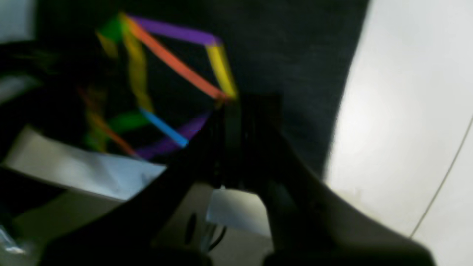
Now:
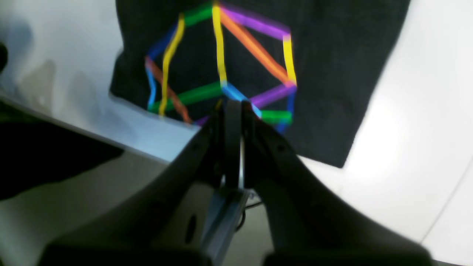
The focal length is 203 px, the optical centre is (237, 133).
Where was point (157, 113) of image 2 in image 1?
[89, 146]
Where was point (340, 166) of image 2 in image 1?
hidden
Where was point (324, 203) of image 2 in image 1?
on the gripper
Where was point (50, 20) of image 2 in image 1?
out of view
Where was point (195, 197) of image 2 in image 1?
on the gripper
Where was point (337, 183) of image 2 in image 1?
hidden
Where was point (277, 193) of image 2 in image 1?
on the gripper
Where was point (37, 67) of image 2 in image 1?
out of view
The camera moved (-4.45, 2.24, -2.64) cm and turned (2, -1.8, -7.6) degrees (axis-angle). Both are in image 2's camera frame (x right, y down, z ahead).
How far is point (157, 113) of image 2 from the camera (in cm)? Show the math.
In image 1: (89, 146)
Lens distortion: small
With the camera's turn undone = (89, 146) rotated by (-2, 1.8, 7.6) degrees = (98, 134)
Shift in x = 98 − 157 = -59 px
Pixels from centre = 98 − 237 = -139 px
Depth = (focal length × move right − pixels from centre × move ahead) ÷ shift = (203 × (-4.45) − (-139) × (-2.64)) ÷ (-59) = (-903.35 − 366.96) ÷ (-59) = -1270.31 ÷ (-59) = 21.5 cm
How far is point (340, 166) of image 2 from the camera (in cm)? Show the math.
In image 1: hidden, so can't triangulate
Estimated depth ≈ 18.1 cm
